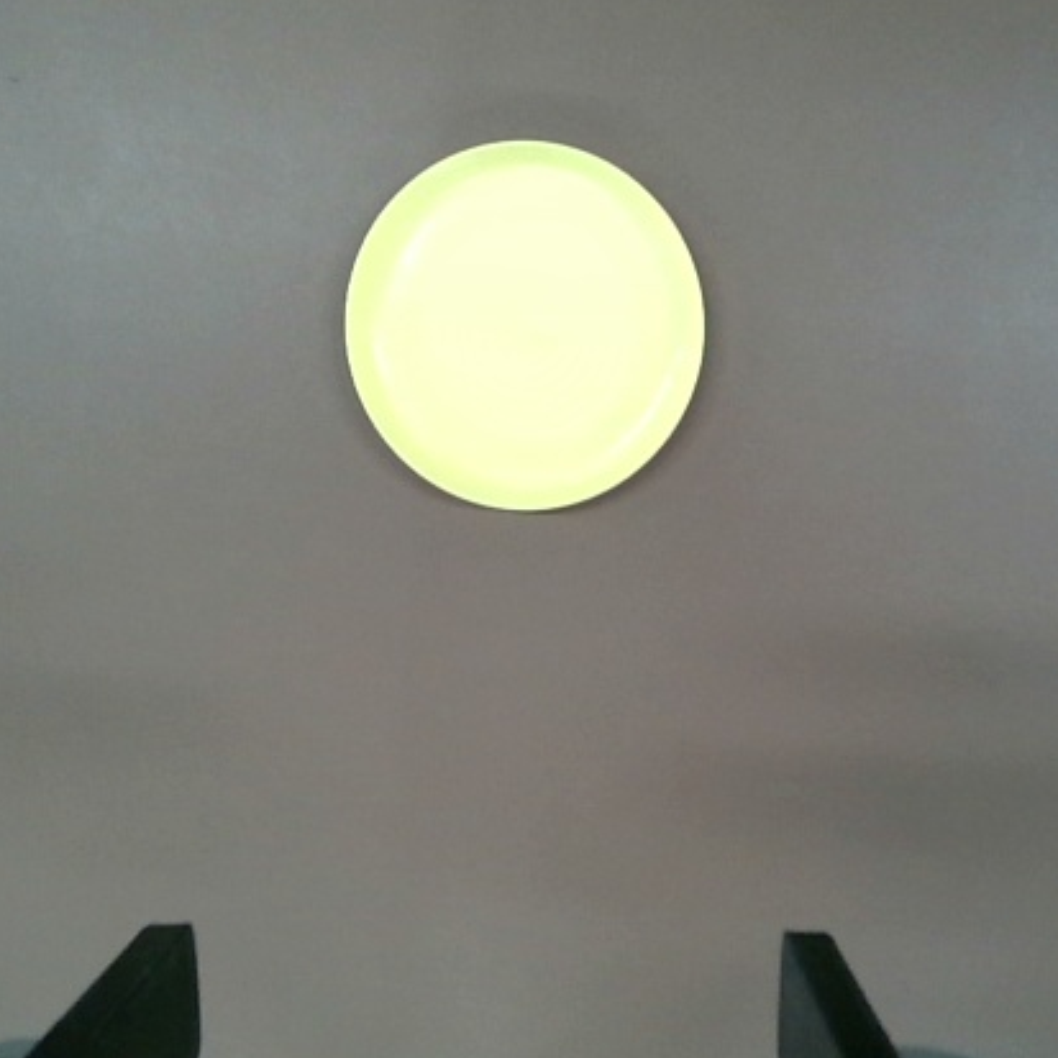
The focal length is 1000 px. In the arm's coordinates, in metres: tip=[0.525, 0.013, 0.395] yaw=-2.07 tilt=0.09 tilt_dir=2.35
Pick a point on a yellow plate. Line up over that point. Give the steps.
Yellow plate: pixel (526, 326)
Where the gripper would land: (556, 561)
Error right in the picture ≈ -0.014 m
Error up in the picture ≈ 0.127 m
Picture right, in the arm's axes = (cos(yaw), sin(yaw)) = (cos(-2.07), sin(-2.07)) = (-0.479, -0.878)
Picture up, in the arm's axes = (-sin(yaw), cos(yaw)) = (0.878, -0.479)
Move = error right × picture right + error up × picture up = -0.014 × (-0.479, -0.878) + 0.127 × (0.878, -0.479) = (0.118, -0.049) m
Target = tip + move = (0.525, 0.013) + (0.118, -0.049) = (0.643, -0.036) m
Length of the move = √(0.118² + (-0.049)²) = 0.128 m
Lined up before the move (within 0.02 m)? 0.128 ≥ 0.02, so no
